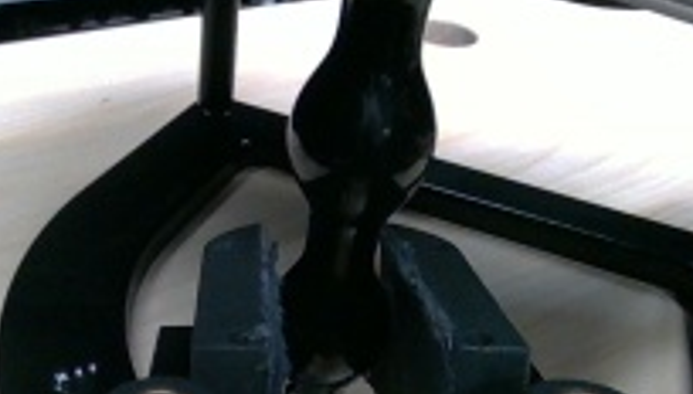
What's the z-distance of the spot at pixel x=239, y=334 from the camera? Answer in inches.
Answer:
3.0 in
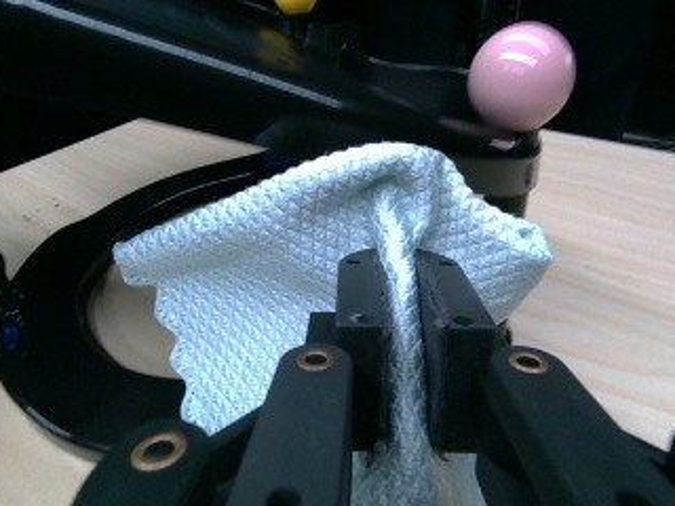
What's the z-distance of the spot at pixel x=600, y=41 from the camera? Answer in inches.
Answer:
48.6 in
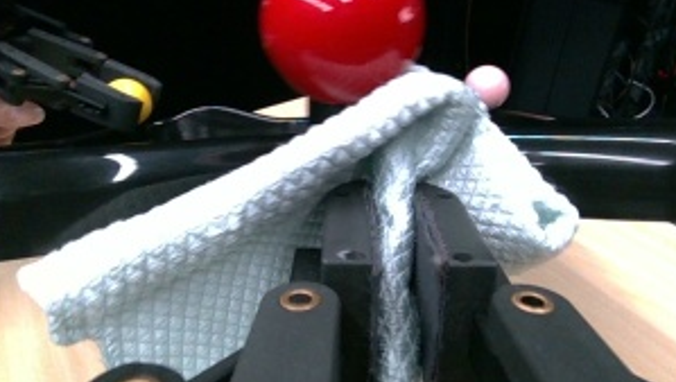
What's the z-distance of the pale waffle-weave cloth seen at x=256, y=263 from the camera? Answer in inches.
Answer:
4.3 in
